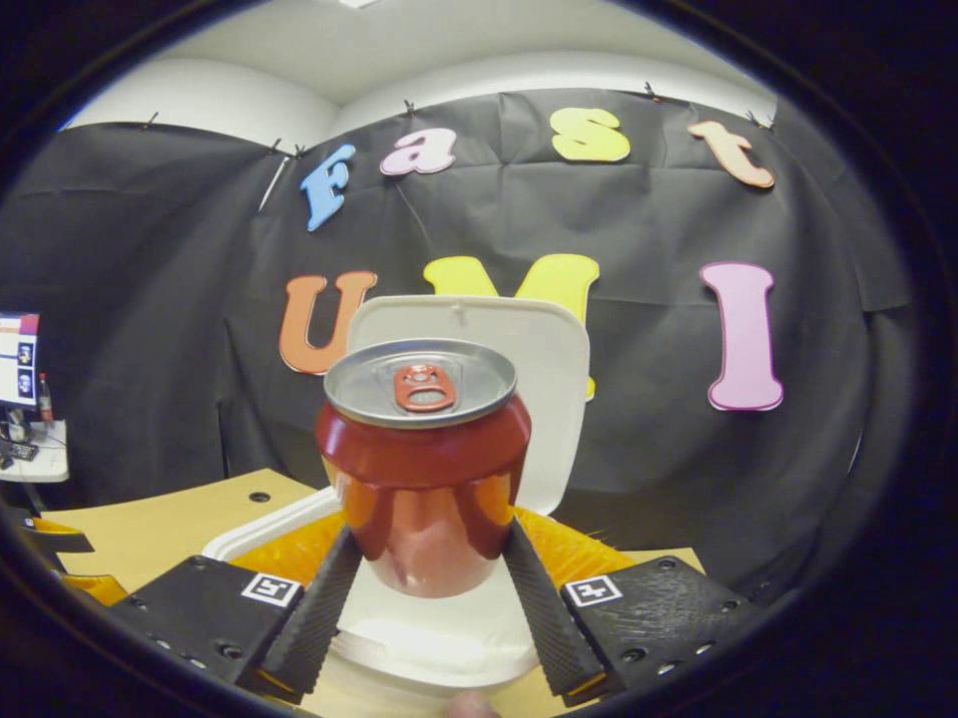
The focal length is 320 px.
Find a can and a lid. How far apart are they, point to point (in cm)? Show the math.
Can: at (421, 432), depth ≈ 7.5 cm
Lid: at (413, 382), depth ≈ 8.8 cm
Gap in the image plane ≈ 1.3 cm
Depth gap = 8.8 − 7.5 = 1.3 cm
Total distance = √(gap in the image plane² + depth gap²) = √(1.3² + 1.3²) = 1.8 cm
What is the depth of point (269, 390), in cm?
83.4
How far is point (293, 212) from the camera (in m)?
0.880
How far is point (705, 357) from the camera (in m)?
0.389
